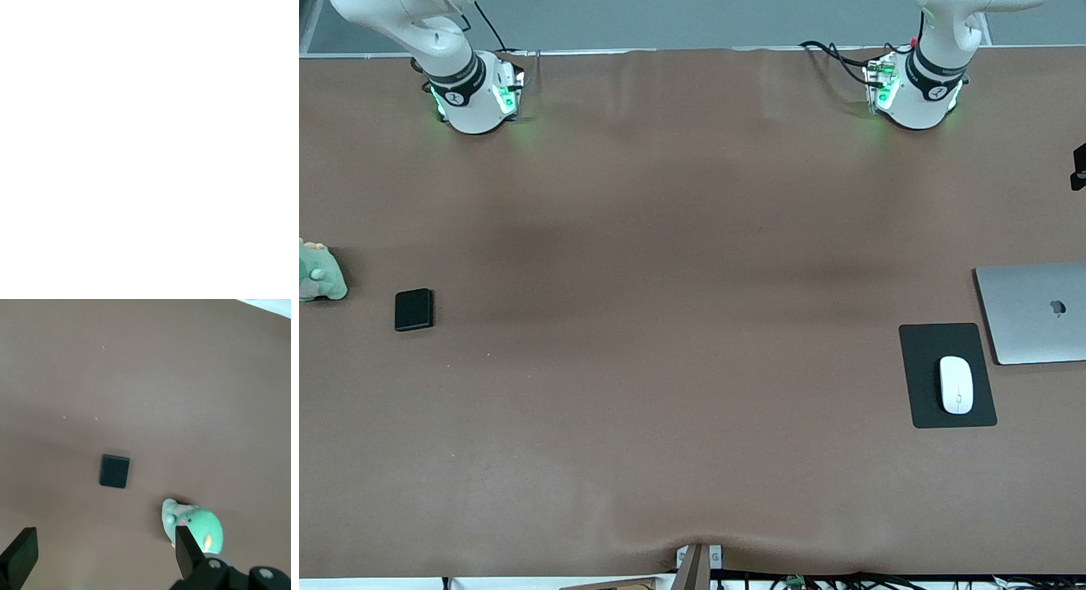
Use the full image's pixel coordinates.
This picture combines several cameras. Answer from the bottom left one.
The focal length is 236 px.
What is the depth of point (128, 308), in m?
0.582
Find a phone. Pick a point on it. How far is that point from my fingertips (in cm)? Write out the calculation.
Where the fingertips would meet: pixel (106, 530), depth ≈ 16.4 cm
Phone: pixel (115, 471), depth ≈ 63.4 cm
Forward = object depth − fingertip depth = 63.4 − 16.4 = 47.0 cm
Right of the fingertips ≈ -0.7 cm
Down from the fingertips ≈ 1.0 cm
Total distance = √(forward² + right² + down²) = √(47.0² + (-0.7)² + 1.0²) = 47.0 cm
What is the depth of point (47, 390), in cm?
61.1
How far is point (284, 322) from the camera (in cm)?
58.7
